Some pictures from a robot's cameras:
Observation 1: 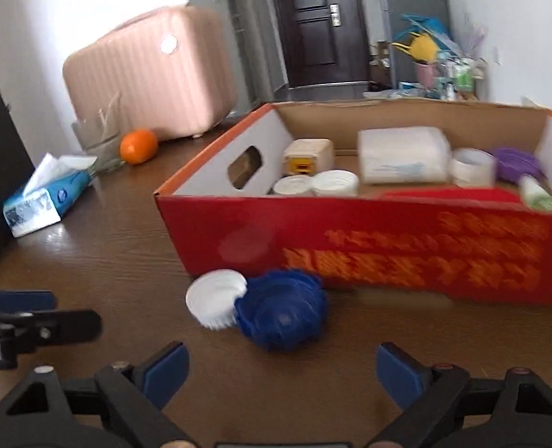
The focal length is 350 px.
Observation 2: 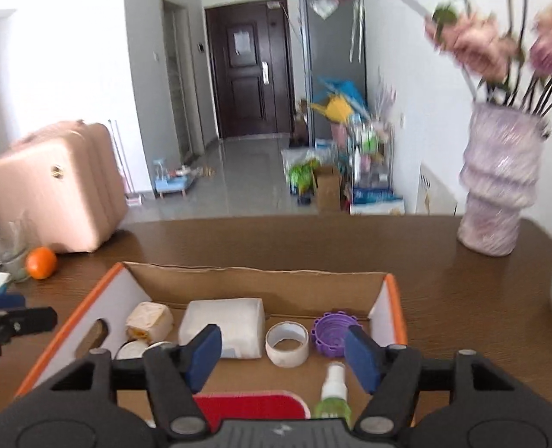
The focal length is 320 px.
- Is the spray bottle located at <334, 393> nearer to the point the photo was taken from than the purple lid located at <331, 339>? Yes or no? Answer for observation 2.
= yes
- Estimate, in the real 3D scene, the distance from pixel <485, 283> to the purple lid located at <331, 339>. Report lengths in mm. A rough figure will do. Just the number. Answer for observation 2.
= 259
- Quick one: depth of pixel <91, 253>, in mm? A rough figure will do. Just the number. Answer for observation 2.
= 553
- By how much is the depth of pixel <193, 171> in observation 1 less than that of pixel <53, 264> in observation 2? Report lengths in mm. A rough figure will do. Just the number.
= 226
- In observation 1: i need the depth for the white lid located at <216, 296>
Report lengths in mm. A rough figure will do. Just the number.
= 215
